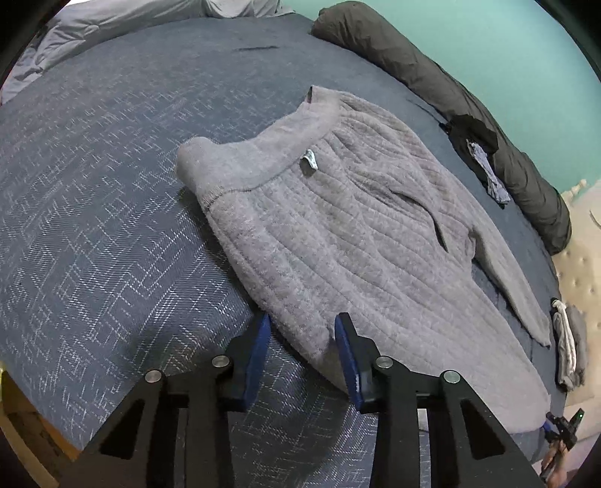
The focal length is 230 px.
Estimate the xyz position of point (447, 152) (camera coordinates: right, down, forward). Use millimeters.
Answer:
(385, -274, 480)

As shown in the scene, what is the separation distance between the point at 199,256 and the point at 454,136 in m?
0.82

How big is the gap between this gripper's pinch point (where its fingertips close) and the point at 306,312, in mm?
6

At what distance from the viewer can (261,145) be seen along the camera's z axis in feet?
0.56

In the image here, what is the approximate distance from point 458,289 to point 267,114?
0.30 metres

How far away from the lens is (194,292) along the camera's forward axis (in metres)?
0.12

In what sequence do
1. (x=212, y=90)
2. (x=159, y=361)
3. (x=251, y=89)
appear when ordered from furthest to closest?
(x=251, y=89) > (x=212, y=90) > (x=159, y=361)

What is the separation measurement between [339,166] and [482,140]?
0.92 m

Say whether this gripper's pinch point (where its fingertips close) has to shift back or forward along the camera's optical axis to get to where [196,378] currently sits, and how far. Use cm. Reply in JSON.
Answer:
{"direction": "back", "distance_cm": 6.3}

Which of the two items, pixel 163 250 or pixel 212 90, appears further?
pixel 212 90

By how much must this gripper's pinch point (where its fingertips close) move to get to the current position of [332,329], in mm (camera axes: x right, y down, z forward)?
(19, 9, 3)

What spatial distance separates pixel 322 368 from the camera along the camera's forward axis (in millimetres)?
126

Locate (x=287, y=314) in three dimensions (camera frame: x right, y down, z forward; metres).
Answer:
(-0.008, 0.032, 0.123)

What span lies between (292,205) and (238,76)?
0.800 feet

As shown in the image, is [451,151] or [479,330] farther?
[451,151]

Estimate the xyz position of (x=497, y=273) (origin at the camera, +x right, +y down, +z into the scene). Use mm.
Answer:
(342, 31, 295)

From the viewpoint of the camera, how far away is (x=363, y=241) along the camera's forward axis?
0.585 feet

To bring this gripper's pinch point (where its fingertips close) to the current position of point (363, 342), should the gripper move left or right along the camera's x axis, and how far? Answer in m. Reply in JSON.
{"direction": "right", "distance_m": 0.028}

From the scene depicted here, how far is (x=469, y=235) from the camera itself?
261 millimetres

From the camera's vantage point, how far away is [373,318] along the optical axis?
15.0cm

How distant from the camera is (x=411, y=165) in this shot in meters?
0.23

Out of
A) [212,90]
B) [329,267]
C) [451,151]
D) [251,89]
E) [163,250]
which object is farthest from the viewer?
[451,151]

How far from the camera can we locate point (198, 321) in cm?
11.5

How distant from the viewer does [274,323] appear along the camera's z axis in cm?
12.6

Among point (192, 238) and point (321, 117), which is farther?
point (321, 117)

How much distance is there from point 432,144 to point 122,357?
2.088 ft

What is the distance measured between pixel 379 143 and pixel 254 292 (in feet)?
0.74
